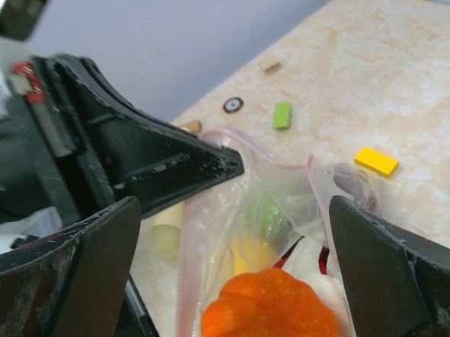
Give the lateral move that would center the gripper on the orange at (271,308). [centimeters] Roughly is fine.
Right 2 cm.

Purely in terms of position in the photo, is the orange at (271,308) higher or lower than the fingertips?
Lower.

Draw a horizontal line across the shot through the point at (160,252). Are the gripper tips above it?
Yes.

